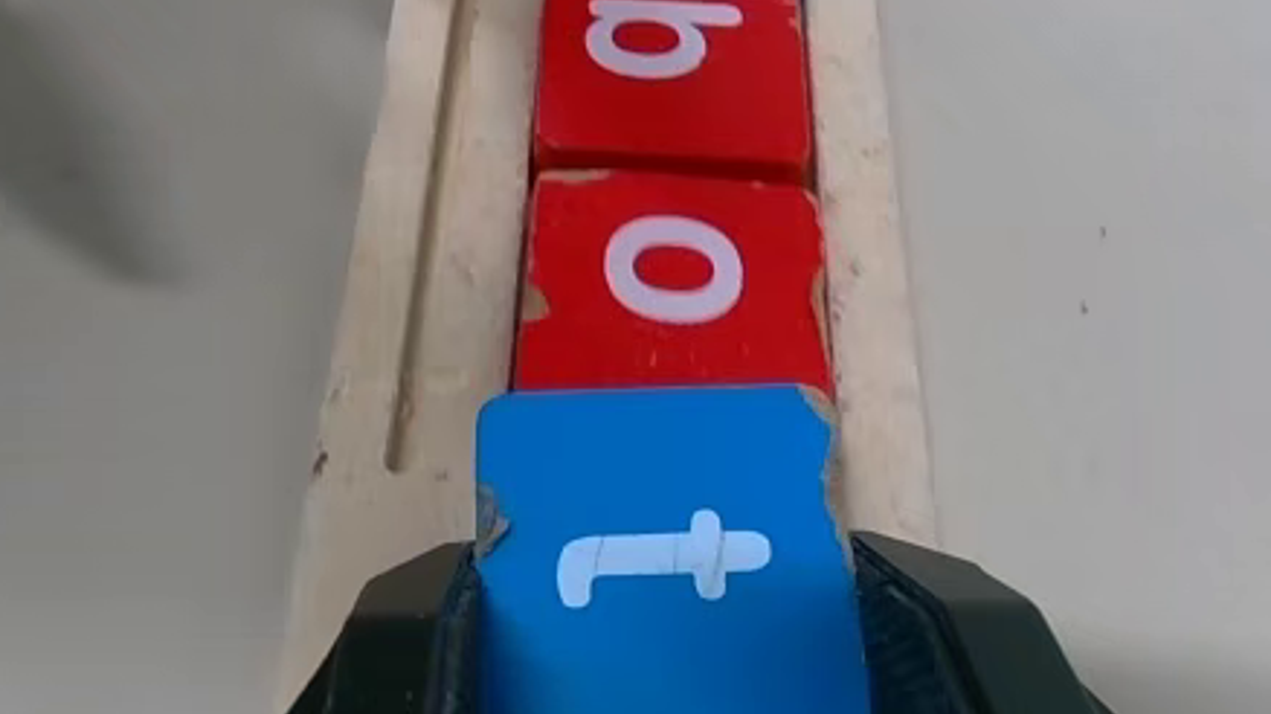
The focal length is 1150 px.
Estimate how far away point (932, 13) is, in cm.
14.9
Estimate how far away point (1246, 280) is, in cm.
13.0
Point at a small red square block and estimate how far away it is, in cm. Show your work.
Pixel: (674, 68)
Edges: (540, 65), (804, 77)
Span in pixels = sqrt((804 - 540)^2 + (77 - 65)^2) = 264 px
Physical span: about 3.0 cm
Depth = focal length * physical span / span in pixels = 1150 * 3.0 / 264 = 13.1 cm
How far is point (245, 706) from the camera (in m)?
0.10
